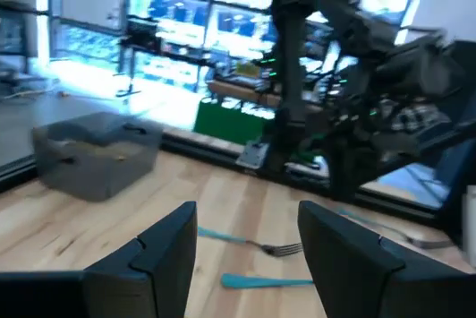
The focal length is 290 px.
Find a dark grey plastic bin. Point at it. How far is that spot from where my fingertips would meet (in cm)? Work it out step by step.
Where the fingertips would meet: pixel (249, 214), depth ~ 11.0 cm
Dark grey plastic bin: pixel (113, 143), depth ~ 59.2 cm
Ahead = object depth - fingertip depth = 59.2 - 11.0 = 48.2 cm
Right of the fingertips ~ -23.3 cm
Down from the fingertips ~ -6.0 cm
Total distance = sqrt(ahead**2 + right**2 + down**2) = sqrt(48.2**2 + (-23.3)**2 + (-6.0)**2) = 53.9 cm
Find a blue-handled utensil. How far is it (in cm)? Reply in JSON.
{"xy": [233, 281], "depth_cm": 34.0}
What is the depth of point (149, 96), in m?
3.959
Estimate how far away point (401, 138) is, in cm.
38.4
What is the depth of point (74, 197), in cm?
43.0
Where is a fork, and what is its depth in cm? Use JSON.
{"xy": [282, 251], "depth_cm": 41.4}
